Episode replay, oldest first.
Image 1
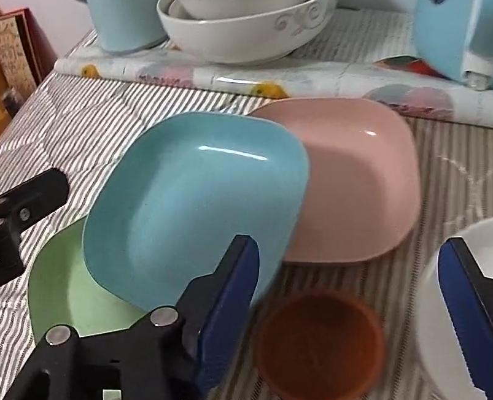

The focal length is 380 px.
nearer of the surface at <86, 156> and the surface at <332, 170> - the surface at <332, 170>
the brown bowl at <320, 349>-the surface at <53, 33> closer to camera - the brown bowl at <320, 349>
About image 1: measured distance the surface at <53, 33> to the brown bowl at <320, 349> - 801 mm
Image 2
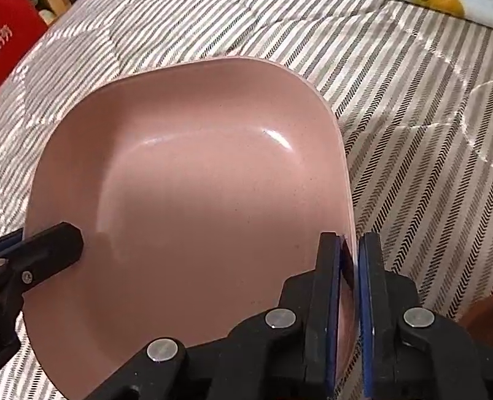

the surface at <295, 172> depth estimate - 157 mm
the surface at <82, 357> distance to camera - 146 mm
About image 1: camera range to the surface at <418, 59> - 341 mm
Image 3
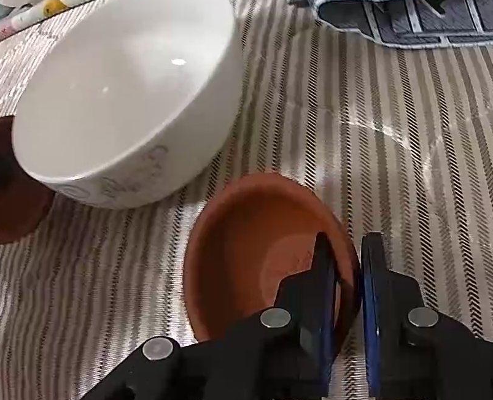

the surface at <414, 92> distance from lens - 167 mm
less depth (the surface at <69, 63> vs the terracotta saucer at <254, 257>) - the terracotta saucer at <254, 257>
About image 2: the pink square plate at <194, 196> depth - 171 mm
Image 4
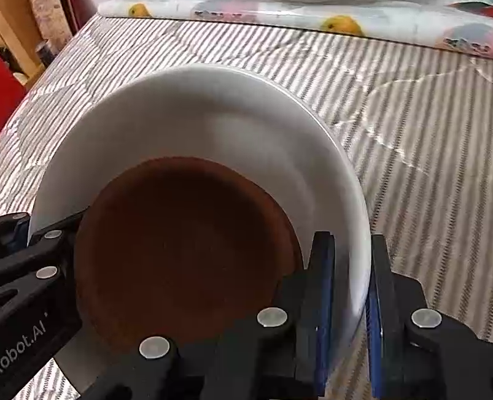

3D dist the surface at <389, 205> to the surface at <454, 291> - 66 mm
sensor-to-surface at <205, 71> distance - 127 mm
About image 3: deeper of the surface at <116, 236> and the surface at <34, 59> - the surface at <34, 59>
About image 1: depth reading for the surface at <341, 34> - 388 mm
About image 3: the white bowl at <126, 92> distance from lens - 205 mm
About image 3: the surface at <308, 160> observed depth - 171 mm
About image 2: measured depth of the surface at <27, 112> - 290 mm
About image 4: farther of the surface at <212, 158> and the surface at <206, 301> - the surface at <212, 158>
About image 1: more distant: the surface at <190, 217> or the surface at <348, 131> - the surface at <348, 131>
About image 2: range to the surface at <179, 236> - 167 mm
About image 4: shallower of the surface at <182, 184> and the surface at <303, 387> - the surface at <303, 387>
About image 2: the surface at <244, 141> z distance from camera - 170 mm
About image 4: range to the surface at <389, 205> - 218 mm
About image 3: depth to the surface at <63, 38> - 186 mm
